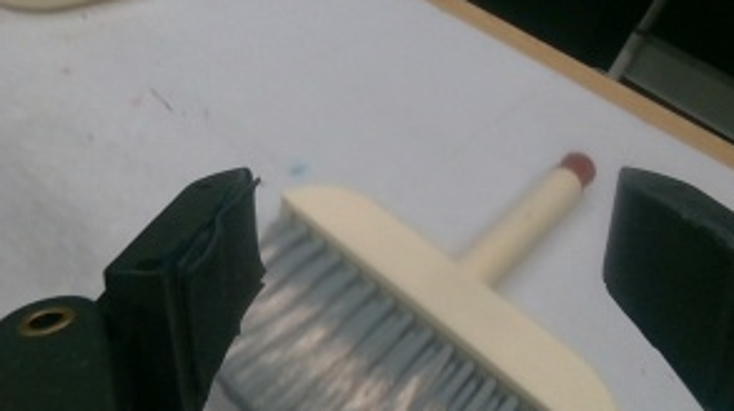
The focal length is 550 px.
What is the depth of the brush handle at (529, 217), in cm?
27.5
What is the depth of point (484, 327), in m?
0.208
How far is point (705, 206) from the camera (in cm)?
8.1
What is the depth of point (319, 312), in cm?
20.5
